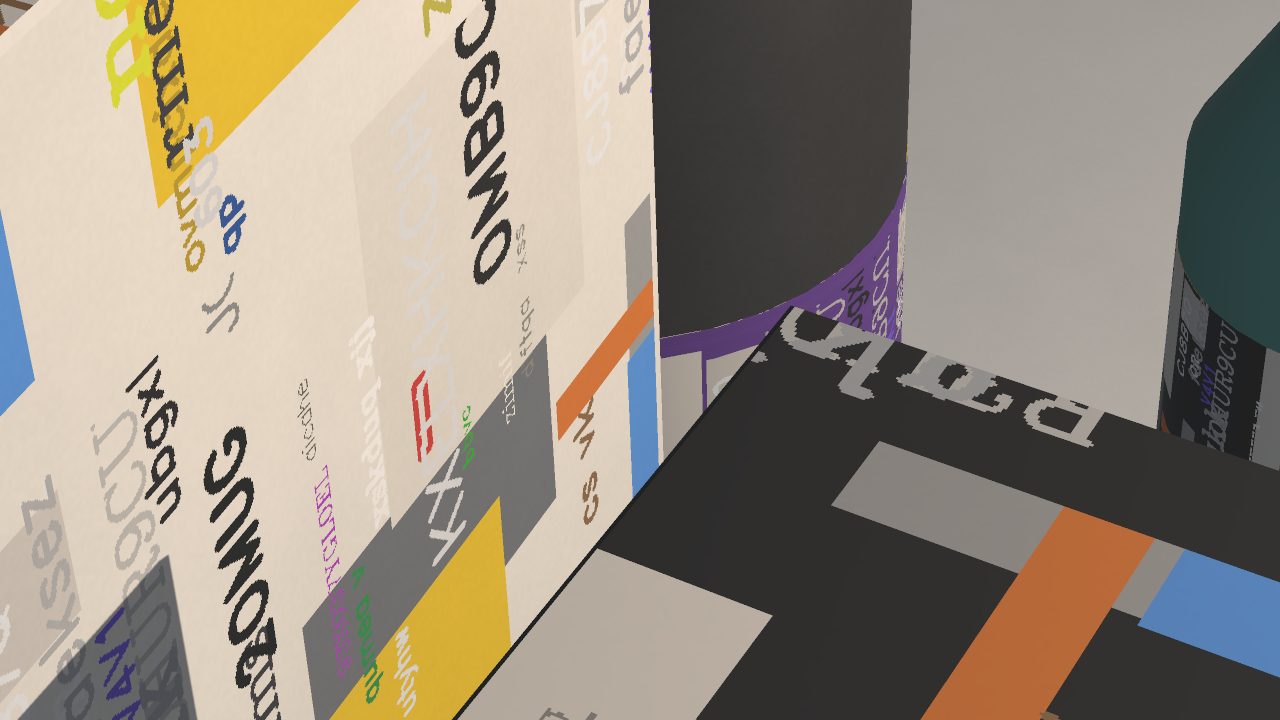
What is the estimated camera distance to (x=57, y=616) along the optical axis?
0.258 metres

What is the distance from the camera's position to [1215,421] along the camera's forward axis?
0.530m

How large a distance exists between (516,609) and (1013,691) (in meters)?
0.131

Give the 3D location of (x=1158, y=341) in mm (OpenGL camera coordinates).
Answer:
(110, 4, -678)

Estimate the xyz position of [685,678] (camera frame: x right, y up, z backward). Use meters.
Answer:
(0.003, -0.022, -0.225)

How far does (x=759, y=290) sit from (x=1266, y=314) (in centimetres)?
10.6

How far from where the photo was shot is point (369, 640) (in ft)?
1.033

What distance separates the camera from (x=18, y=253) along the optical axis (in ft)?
0.780

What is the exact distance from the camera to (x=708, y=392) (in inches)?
17.70

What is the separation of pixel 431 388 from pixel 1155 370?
0.382 meters

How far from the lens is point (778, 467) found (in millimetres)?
241

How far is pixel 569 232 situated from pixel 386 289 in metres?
0.040

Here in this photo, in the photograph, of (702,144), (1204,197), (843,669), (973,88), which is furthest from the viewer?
(973,88)

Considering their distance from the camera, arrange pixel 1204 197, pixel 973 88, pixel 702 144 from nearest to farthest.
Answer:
pixel 702 144 → pixel 1204 197 → pixel 973 88

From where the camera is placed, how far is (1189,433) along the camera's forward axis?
54.0 cm

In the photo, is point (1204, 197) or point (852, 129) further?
point (1204, 197)

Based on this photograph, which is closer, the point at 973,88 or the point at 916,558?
the point at 916,558

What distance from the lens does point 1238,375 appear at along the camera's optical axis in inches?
20.47

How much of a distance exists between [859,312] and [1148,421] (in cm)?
21.2

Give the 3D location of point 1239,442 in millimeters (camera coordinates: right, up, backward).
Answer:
(99, -14, -528)

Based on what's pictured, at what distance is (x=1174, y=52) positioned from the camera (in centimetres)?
75.7

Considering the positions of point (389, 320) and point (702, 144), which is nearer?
point (389, 320)

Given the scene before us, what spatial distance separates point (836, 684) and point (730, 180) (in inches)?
8.20
